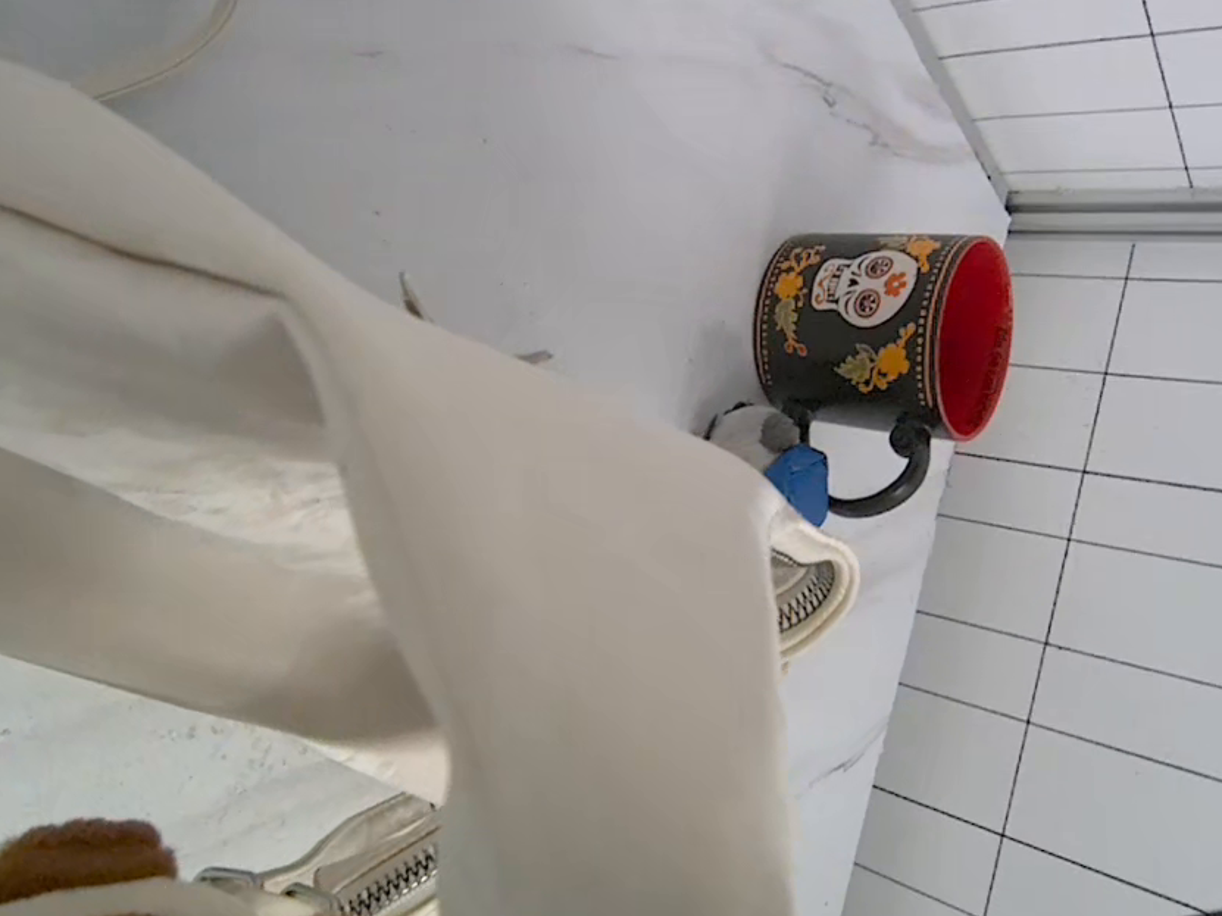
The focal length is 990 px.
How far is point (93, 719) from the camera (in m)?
0.306
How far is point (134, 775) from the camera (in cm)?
31.8
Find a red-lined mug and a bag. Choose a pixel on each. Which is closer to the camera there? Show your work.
Red-lined mug: pixel (885, 315), depth ~ 50.3 cm
Bag: pixel (365, 530), depth ~ 10.3 cm
Comparison: 10.3 < 50.3
Answer: bag
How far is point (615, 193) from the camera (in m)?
0.463
